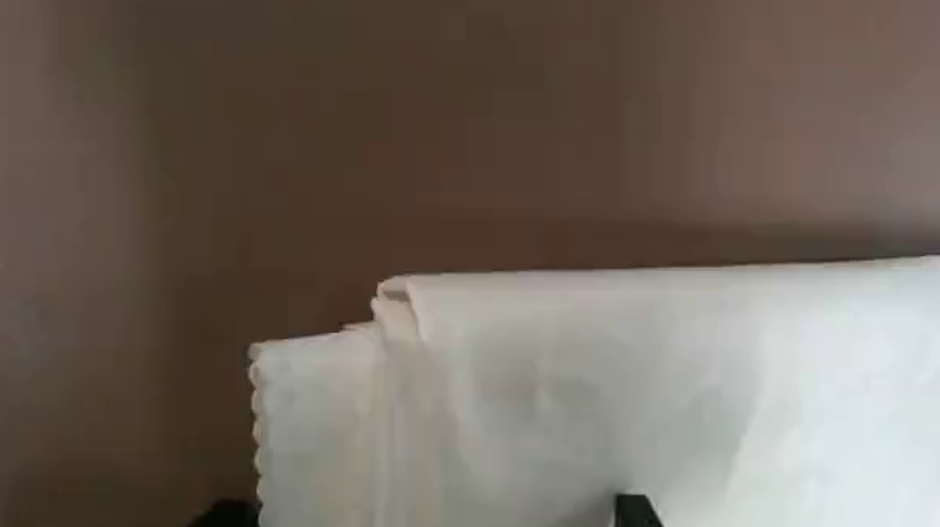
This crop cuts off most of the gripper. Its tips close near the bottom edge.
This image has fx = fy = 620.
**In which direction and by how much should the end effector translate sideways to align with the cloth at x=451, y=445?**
Right by 0.5 cm.

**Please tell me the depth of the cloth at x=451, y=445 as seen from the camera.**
Approximately 13.7 cm.

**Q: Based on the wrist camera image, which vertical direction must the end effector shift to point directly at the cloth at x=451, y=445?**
Up.

